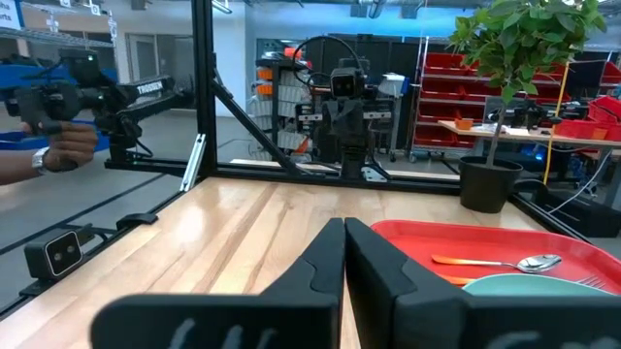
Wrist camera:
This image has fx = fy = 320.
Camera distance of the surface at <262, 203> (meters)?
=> Approximately 0.625 m.
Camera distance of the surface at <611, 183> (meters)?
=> Approximately 2.680 m.
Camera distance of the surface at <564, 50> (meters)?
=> Approximately 0.495 m.
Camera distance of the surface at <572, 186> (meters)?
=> Approximately 3.210 m.
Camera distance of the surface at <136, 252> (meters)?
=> Approximately 0.432 m.
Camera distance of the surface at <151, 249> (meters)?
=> Approximately 0.439 m.
